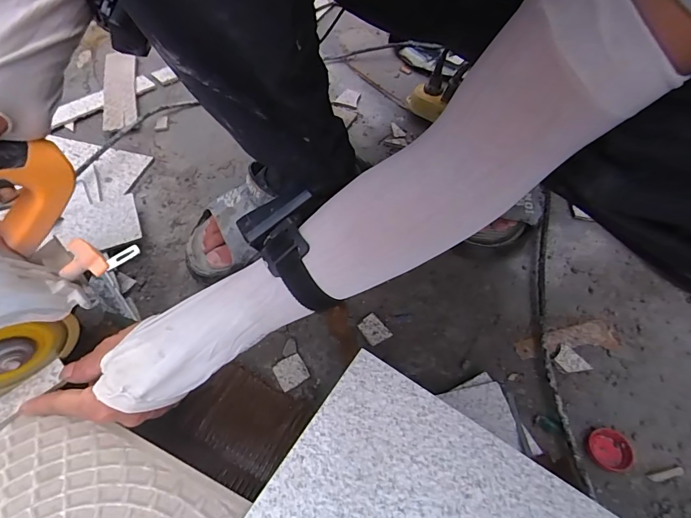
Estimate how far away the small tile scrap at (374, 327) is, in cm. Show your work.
Endpoints: (363, 318), (383, 341)
Physical size ~ 3.8 cm
Apparent size = sqrt((383 - 363)**2 + (341 - 318)**2) = 30 px
Focal length ~ 390 px
Depth = focal length * physical size / apparent size = 390 * 3.8 / 30 = 49.4 cm
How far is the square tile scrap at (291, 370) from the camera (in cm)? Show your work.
Endpoints: (276, 379), (305, 365)
Physical size ~ 3.8 cm
Apparent size = sqrt((305 - 276)**2 + (379 - 365)**2) = 32 px
Depth = focal length * physical size / apparent size = 390 * 3.8 / 32 = 46.3 cm
